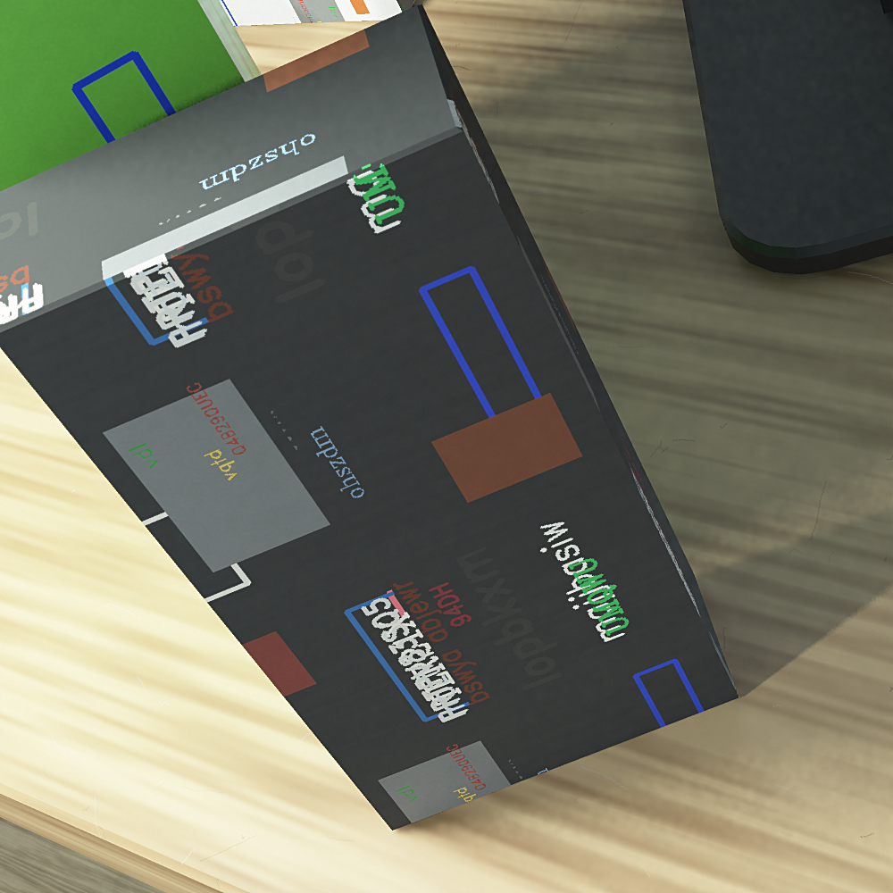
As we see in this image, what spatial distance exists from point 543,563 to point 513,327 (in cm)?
6.5

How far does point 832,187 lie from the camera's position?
1.666ft

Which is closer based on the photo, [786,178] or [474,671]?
[474,671]

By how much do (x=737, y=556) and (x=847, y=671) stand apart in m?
0.043

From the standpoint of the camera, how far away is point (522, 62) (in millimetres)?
603

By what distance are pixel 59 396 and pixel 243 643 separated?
0.078 m

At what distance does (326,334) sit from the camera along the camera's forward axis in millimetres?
334

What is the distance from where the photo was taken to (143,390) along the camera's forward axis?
33.5 cm

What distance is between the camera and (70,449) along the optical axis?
22.39 inches

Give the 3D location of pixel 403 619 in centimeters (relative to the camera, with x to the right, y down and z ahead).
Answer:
(-0.9, 3.5, 39.2)

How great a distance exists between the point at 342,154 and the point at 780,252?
213mm

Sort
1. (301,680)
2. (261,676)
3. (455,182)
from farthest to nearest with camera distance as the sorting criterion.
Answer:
1. (261,676)
2. (301,680)
3. (455,182)

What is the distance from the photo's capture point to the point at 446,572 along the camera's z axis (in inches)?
15.15

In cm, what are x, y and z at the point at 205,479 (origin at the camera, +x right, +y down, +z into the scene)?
(-4.4, 0.6, 35.4)

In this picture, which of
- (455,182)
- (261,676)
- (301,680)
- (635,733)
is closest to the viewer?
(455,182)

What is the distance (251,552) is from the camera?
37.0 cm

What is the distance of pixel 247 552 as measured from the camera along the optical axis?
37.0 cm

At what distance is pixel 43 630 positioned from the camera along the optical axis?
527 mm

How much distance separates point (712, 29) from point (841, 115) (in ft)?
0.196

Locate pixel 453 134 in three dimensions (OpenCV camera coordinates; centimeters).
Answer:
(0.1, -4.9, 30.9)

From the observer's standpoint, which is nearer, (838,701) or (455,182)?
(455,182)

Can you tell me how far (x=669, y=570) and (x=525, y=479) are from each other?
0.148 ft
